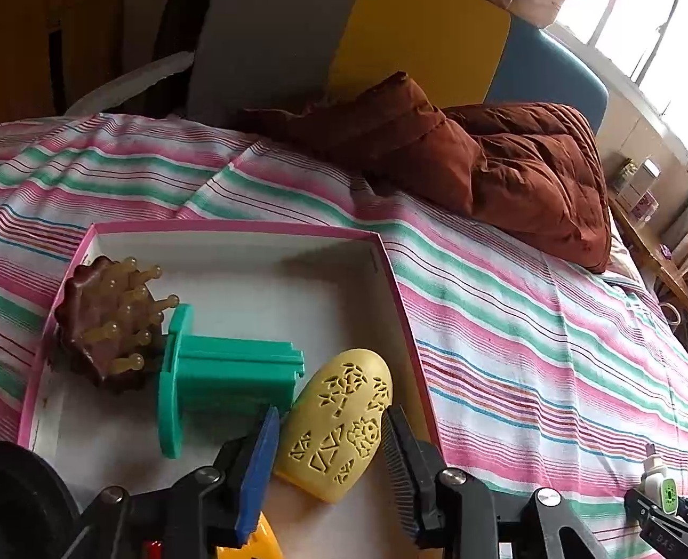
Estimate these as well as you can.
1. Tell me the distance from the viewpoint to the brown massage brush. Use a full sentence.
The brown massage brush is at a depth of 10.3 centimetres.
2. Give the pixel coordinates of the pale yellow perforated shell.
(341, 424)
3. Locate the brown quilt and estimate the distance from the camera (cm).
(517, 178), 31.4 centimetres
